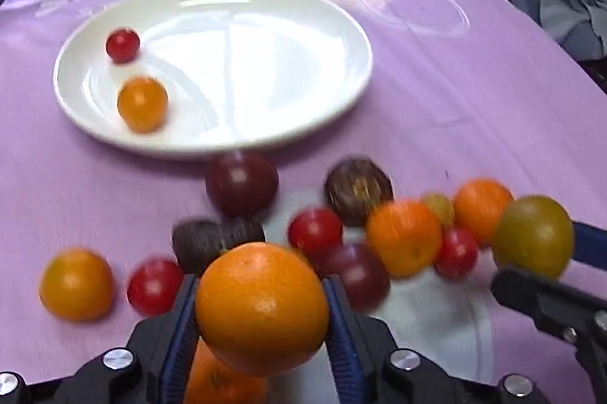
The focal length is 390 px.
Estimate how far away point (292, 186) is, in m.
0.24
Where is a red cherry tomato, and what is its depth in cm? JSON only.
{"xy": [151, 289], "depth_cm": 17.3}
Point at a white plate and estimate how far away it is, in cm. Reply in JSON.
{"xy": [256, 63], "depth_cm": 31.5}
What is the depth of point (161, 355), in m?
0.08
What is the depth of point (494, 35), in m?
0.39
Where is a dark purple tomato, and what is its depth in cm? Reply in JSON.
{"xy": [242, 182], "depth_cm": 20.5}
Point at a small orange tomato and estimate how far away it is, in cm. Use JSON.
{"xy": [141, 105], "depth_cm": 23.9}
